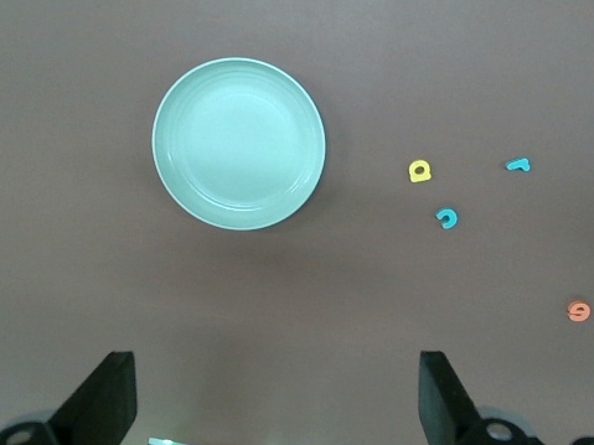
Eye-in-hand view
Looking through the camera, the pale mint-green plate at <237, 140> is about 566 millimetres away.
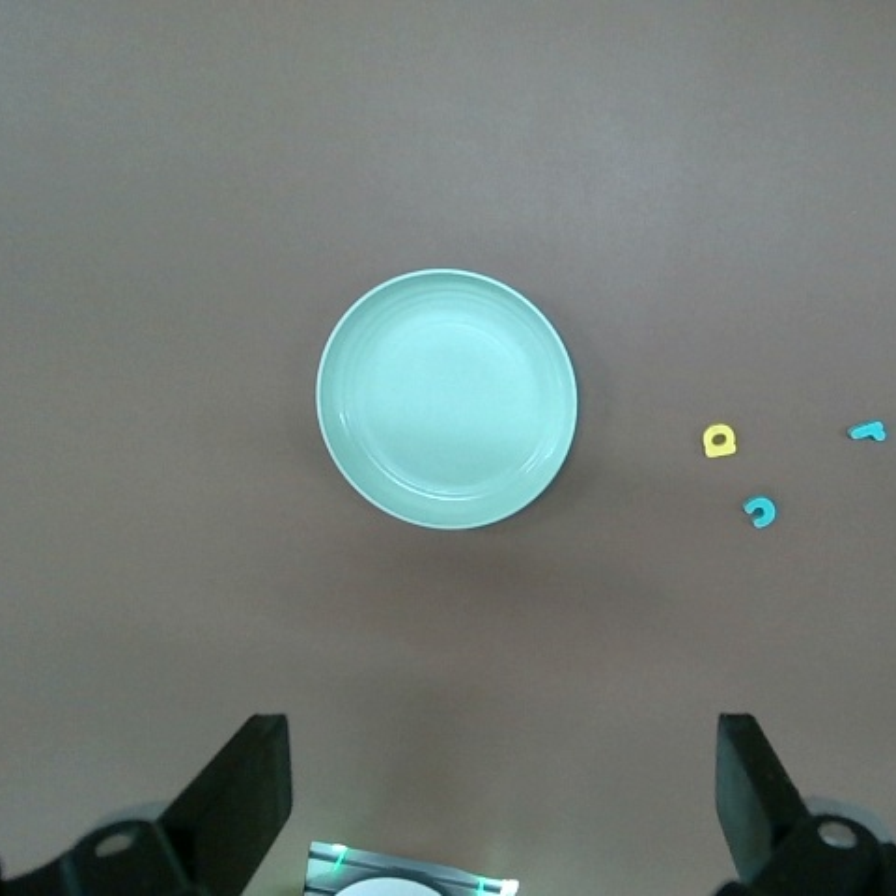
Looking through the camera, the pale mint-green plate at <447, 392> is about 565 millimetres away.
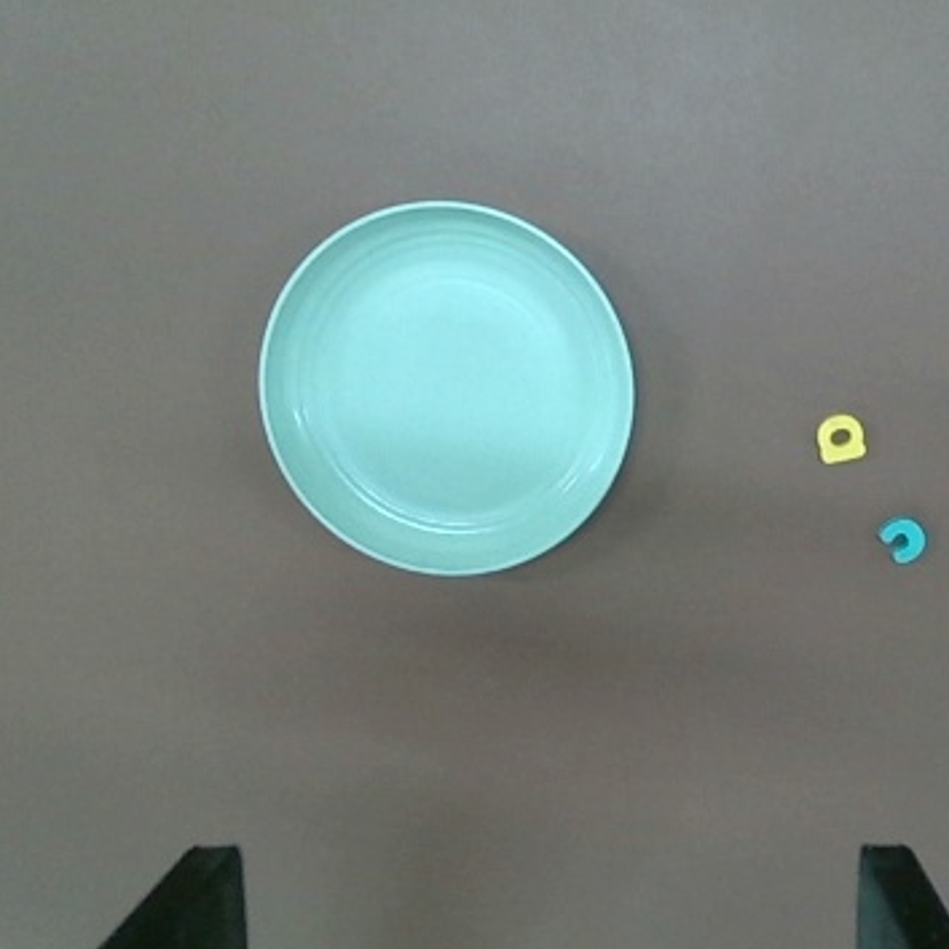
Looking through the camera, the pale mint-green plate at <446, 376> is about 564 millimetres away.
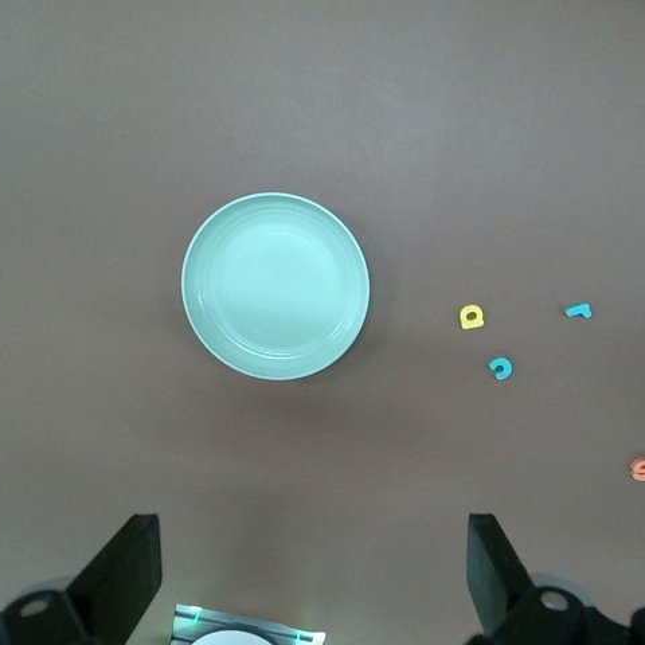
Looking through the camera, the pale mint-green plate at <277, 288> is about 566 millimetres away.
